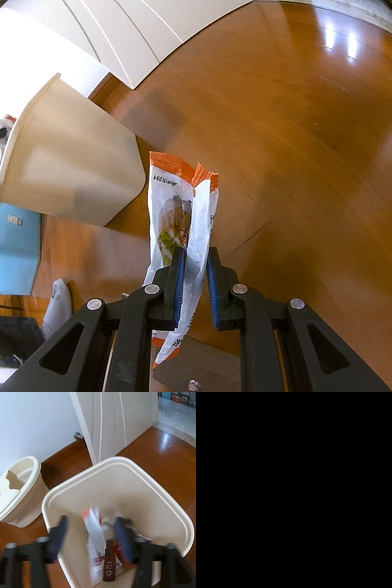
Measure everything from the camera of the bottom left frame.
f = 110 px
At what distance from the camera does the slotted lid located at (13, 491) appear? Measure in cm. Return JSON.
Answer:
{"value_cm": 33.4}
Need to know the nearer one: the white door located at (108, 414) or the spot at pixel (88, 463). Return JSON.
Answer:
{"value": "white door located at (108, 414)"}
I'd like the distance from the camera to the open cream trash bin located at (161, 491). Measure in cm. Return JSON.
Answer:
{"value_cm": 18.3}
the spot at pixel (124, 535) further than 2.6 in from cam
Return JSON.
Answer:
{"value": true}
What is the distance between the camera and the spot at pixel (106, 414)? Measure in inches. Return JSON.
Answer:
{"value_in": 16.0}
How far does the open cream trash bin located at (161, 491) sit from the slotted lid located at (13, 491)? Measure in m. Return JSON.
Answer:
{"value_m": 0.474}
